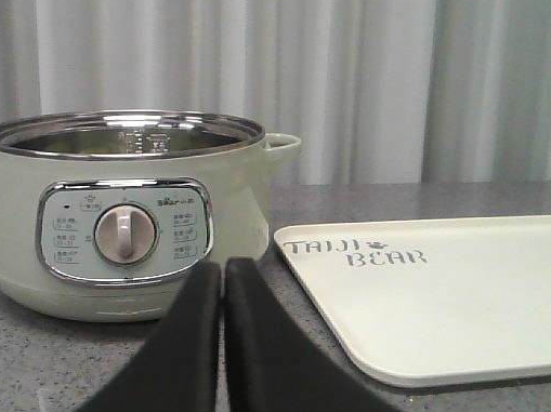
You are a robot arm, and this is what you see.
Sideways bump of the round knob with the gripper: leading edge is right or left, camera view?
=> Left.
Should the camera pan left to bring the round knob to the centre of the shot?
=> Yes.
